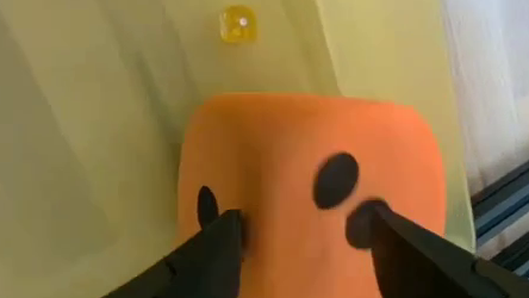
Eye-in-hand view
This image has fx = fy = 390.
- If the orange-red die at x=309, y=210 were moved to exactly where the tiny yellow die at x=238, y=24 is, would it look bigger in the photo?
- no
- Towing the orange-red die at x=309, y=210 and the tiny yellow die at x=238, y=24 away from the lens together, is the orange-red die at x=309, y=210 the trailing one?
- yes
